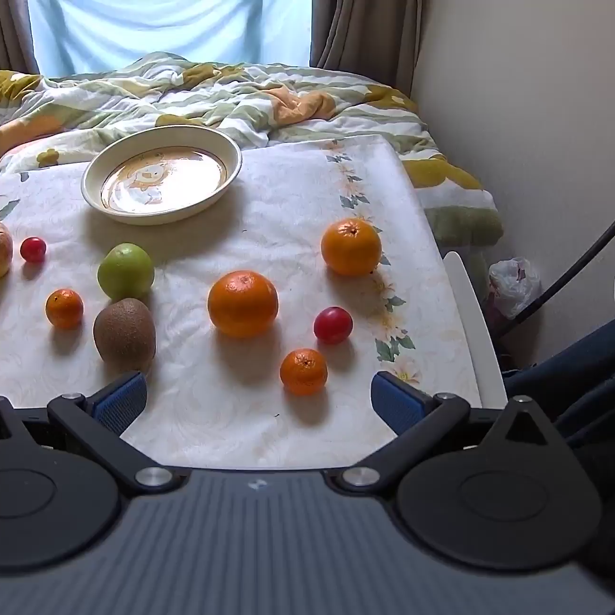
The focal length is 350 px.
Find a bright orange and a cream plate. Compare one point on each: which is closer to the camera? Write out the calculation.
Bright orange: pixel (241, 304), depth ≈ 26.6 cm
Cream plate: pixel (165, 173), depth ≈ 41.5 cm
Comparison: 26.6 < 41.5
Closer to the camera: bright orange
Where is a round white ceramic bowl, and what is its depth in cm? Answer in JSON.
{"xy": [197, 137], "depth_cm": 44.0}
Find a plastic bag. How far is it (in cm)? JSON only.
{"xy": [515, 283], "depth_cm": 64.8}
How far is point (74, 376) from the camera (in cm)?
26.2
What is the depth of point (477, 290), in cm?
64.5
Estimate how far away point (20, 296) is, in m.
0.31
